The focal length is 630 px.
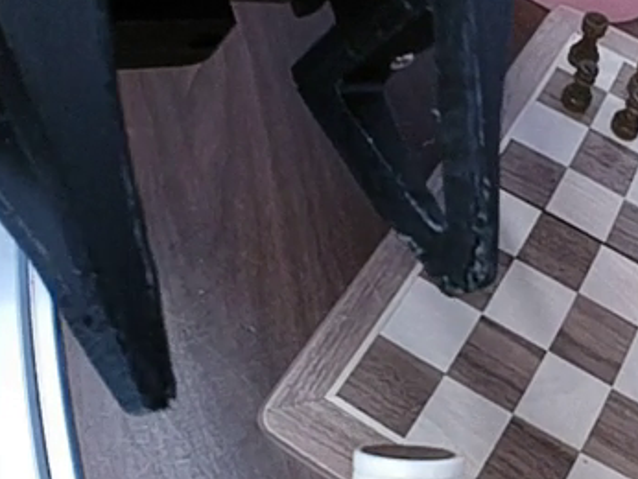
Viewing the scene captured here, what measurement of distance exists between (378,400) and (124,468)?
0.113 m

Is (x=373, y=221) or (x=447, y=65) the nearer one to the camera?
(x=447, y=65)

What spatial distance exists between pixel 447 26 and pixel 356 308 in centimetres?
14.8

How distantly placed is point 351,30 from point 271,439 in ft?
0.502

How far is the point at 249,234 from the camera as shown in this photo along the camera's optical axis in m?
0.296

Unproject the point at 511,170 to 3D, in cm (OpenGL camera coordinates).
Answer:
(8.8, 3.1, -27.5)

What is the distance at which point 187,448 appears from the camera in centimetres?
25.0

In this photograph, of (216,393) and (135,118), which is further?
(135,118)

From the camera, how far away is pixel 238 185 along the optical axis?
31.0 cm

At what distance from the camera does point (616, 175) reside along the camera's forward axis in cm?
27.0

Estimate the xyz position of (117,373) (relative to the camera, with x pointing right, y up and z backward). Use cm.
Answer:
(-3.1, -2.1, -9.2)

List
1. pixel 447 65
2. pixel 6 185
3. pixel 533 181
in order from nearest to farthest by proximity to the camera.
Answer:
pixel 6 185
pixel 447 65
pixel 533 181

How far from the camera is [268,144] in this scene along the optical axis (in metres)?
0.322

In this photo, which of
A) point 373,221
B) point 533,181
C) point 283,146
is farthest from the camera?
point 283,146

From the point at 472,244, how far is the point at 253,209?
194 millimetres

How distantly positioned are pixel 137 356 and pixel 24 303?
0.231m

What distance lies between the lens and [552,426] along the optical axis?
0.220 m

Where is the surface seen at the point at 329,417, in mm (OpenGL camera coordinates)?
(3, -67, -229)

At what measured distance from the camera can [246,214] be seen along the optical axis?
0.302 metres

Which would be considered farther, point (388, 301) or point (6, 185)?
point (388, 301)

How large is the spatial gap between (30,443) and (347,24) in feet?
0.738

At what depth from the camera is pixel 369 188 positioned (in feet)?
0.480

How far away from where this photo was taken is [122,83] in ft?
1.154
